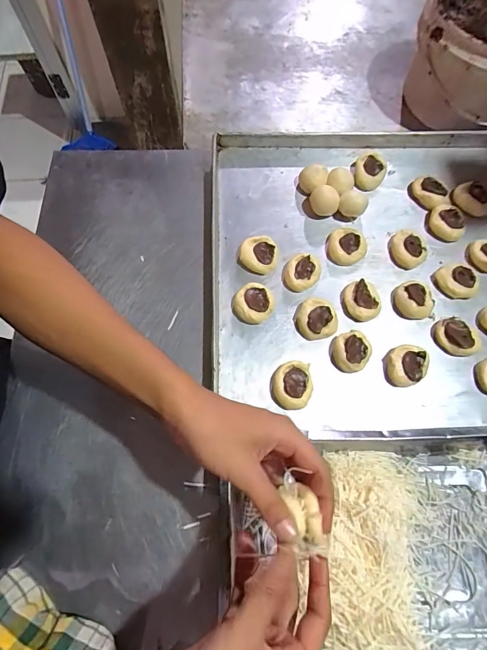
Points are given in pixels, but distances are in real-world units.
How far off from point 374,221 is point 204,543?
484 millimetres

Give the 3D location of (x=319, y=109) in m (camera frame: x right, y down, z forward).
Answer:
(0.138, -0.393, 0.648)

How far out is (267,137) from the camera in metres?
0.56

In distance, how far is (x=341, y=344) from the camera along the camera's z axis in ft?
1.47

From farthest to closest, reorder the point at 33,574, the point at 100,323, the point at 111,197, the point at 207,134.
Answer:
the point at 207,134 → the point at 111,197 → the point at 33,574 → the point at 100,323

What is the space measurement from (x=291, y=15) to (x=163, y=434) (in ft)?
2.80

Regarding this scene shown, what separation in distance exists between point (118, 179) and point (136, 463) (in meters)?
0.41

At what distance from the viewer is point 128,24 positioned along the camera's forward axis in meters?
1.09

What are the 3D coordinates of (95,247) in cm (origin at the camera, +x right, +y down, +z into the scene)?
(-20.6, -10.8, 49.4)

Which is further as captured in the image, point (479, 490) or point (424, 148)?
point (424, 148)

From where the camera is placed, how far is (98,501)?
39.0 centimetres

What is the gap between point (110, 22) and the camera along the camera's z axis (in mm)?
1088

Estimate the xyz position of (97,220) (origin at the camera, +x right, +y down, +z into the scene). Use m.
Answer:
(-0.212, -0.151, 0.516)

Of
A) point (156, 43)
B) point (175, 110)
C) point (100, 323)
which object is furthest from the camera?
point (175, 110)

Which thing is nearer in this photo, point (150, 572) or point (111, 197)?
point (150, 572)

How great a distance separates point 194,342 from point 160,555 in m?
0.24

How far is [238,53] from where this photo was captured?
675 mm

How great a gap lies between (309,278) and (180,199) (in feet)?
0.74

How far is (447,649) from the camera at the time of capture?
349 mm

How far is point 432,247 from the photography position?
0.52 meters

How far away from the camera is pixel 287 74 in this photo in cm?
67.2

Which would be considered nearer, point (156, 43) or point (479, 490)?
point (479, 490)

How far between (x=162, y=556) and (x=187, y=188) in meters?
0.48
